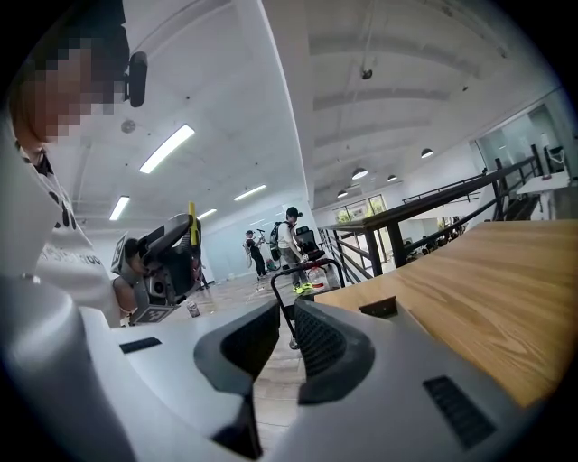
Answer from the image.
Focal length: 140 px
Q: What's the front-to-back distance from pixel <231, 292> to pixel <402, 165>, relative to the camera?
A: 2.06 meters
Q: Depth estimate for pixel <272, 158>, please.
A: 4.21 meters
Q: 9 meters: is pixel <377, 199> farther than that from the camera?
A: Nope
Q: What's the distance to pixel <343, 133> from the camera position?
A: 3.57 meters
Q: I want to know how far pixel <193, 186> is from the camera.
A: 4.09 meters
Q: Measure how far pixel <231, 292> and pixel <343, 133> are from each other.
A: 5.99 meters
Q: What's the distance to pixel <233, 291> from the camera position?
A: 3.77 meters
